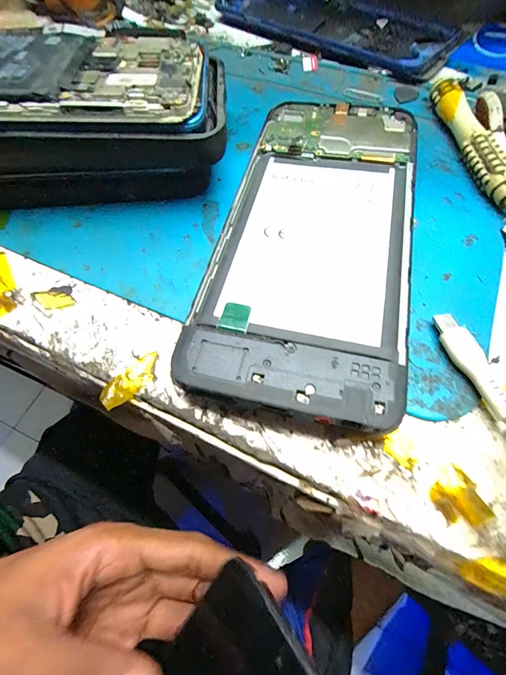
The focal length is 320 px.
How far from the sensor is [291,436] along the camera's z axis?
0.104m

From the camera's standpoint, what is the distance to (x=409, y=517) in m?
0.093

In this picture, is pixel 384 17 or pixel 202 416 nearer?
pixel 202 416

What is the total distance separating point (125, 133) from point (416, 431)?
0.147m

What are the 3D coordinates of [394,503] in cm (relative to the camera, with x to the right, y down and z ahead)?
(4.2, 4.9, 9.4)

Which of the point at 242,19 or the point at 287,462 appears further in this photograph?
the point at 242,19

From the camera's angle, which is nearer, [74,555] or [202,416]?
[202,416]

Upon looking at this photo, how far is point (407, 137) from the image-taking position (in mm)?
145

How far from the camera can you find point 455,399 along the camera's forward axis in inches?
4.18

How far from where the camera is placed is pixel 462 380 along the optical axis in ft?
0.359

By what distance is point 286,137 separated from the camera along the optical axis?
0.497 ft

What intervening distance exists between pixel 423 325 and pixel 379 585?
416 millimetres

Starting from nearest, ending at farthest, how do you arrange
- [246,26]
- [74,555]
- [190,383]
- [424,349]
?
[190,383], [424,349], [74,555], [246,26]

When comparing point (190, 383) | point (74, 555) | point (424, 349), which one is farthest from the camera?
point (74, 555)

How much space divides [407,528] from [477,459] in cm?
3.2

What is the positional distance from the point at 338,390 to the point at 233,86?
0.191 meters

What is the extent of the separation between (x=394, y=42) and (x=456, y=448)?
24.7cm

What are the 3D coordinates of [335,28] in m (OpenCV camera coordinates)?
(0.056, -0.212, 0.220)

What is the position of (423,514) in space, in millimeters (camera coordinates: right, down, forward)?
(49, 51, 93)

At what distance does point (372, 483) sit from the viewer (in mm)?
96

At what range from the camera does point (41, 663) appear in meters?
0.107

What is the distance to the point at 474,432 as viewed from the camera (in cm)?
10.4

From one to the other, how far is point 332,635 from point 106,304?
415 millimetres
